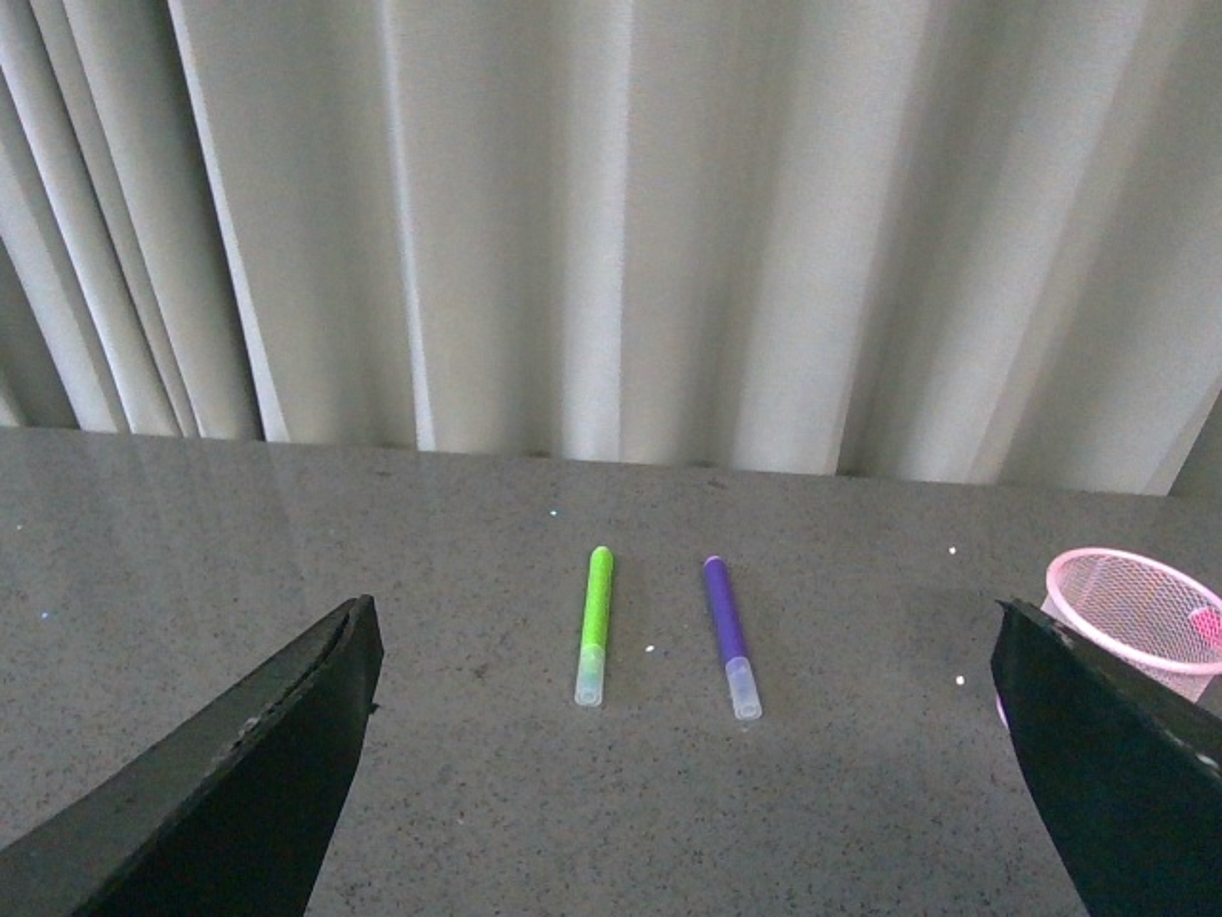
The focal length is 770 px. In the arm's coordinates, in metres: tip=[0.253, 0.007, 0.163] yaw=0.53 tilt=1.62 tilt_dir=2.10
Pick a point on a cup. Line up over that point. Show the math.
Cup: pixel (1140, 612)
Going straight down, the gripper lands: below the picture
Error right in the picture ≈ 0.305 m
Error up in the picture ≈ 0.267 m
Picture right, in the arm's axes = (cos(yaw), sin(yaw)) = (cos(0.53), sin(0.53)) = (0.863, 0.506)
Picture up, in the arm's axes = (-sin(yaw), cos(yaw)) = (-0.506, 0.863)
Move = error right × picture right + error up × picture up = 0.305 × (0.863, 0.506) + 0.267 × (-0.506, 0.863) = (0.128, 0.385) m
Target = tip + move = (0.253, 0.007) + (0.128, 0.385) = (0.381, 0.392) m
Length of the move = √(0.128² + 0.385²) = 0.406 m
Already lined up (within 0.02 m)? 0.406 ≥ 0.02, so no
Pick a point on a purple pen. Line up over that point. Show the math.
Purple pen: pixel (726, 633)
Going straight down, the gripper lands: below the picture
Error right in the picture ≈ 0.074 m
Error up in the picture ≈ 0.301 m
Picture right, in the arm's axes = (cos(yaw), sin(yaw)) = (cos(0.53), sin(0.53)) = (0.863, 0.506)
Picture up, in the arm's axes = (-sin(yaw), cos(yaw)) = (-0.506, 0.863)
Move = error right × picture right + error up × picture up = 0.074 × (0.863, 0.506) + 0.301 × (-0.506, 0.863) = (-0.088, 0.297) m
Target = tip + move = (0.253, 0.007) + (-0.088, 0.297) = (0.165, 0.304) m
Length of the move = √((-0.088)² + 0.297²) = 0.310 m
Already lined up (within 0.02 m)? 0.310 ≥ 0.02, so no
